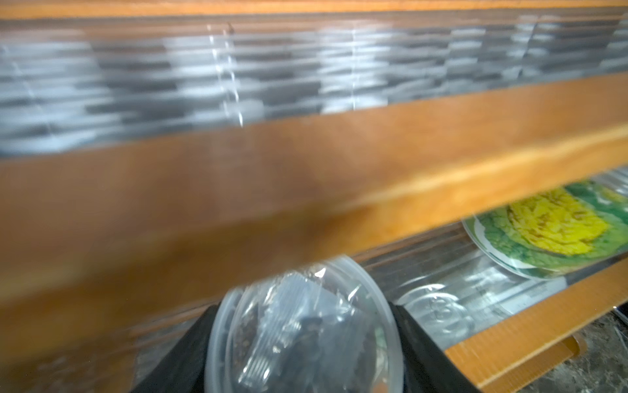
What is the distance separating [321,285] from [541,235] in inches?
5.93

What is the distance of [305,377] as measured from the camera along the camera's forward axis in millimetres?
72

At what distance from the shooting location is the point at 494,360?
0.127 m

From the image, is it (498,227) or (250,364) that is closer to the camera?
(250,364)

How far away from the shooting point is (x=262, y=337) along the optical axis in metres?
0.077

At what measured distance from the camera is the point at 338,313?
8.2 cm

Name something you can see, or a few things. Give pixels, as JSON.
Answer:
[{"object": "cup", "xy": [302, 340]}]

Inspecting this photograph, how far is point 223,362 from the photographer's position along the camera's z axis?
0.066 m

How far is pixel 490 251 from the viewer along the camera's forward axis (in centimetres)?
16.8

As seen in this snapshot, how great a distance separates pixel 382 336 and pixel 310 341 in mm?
27

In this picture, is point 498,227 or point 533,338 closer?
point 533,338

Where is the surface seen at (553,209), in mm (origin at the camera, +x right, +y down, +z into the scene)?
(144, 10, 129)

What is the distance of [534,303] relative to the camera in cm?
15.2

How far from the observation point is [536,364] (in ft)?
0.793

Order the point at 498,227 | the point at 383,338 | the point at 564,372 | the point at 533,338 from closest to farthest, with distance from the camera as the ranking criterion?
the point at 383,338 → the point at 533,338 → the point at 498,227 → the point at 564,372

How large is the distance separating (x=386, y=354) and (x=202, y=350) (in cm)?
6.1

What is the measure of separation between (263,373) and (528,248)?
0.590 feet

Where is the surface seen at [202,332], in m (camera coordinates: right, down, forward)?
(-0.033, 0.042, 0.069)
